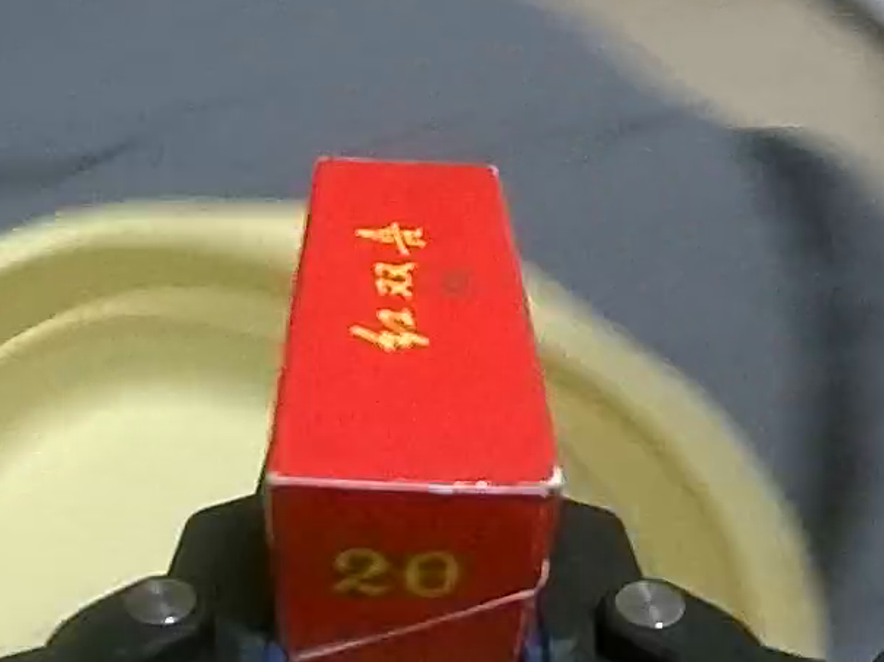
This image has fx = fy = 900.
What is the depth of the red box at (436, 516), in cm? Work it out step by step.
Physical size: about 2.4 cm
Edges: (266, 516), (556, 516)
Size in the image = 556 - 266 = 290 px
Distance from the camera = focal length * physical size / size in the image = 900 * 2.4 / 290 = 7.4 cm
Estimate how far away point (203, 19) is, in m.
0.347
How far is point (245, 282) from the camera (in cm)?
22.8
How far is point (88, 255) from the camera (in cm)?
21.4
